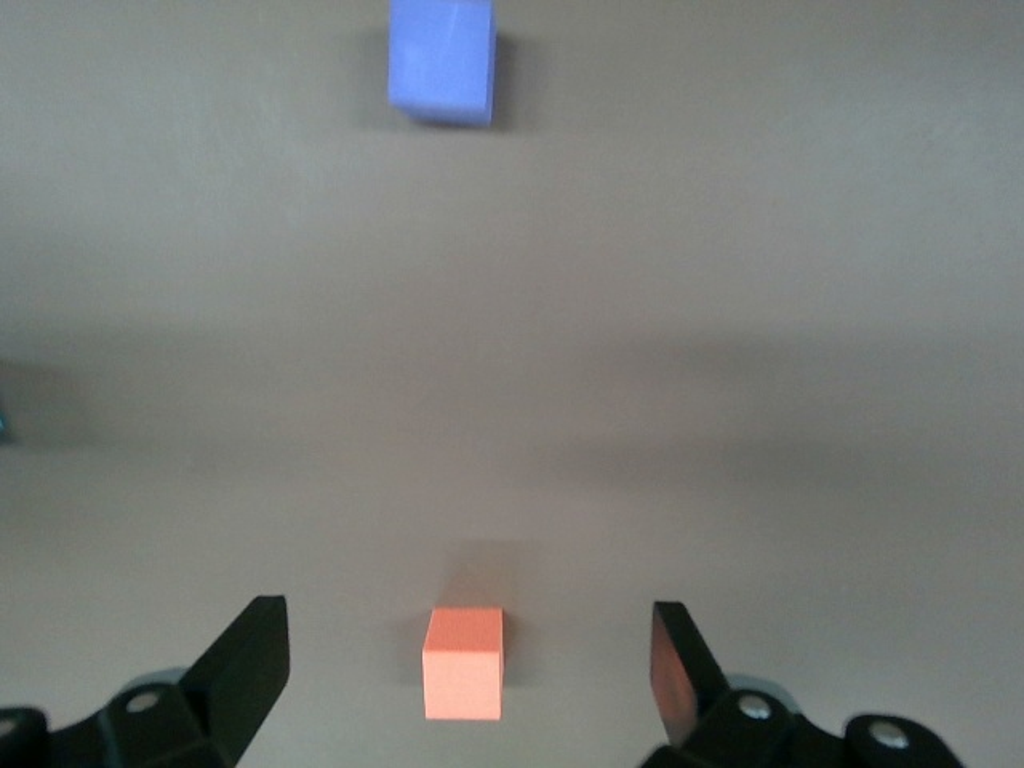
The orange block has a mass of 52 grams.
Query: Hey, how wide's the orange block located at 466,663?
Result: 62 millimeters
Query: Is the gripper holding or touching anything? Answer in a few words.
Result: No, nothing.
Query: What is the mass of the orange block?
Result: The orange block has a mass of 52 grams.
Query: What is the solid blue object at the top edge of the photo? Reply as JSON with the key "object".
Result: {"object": "block"}
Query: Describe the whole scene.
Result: Two black gripper fingers reach in from the bottom corners over a plain grey surface. An orange block sits between them and a blue block is at the top edge of the view. A sliver of something blue-green shows at the left edge, and soft shadows fall across the surface.
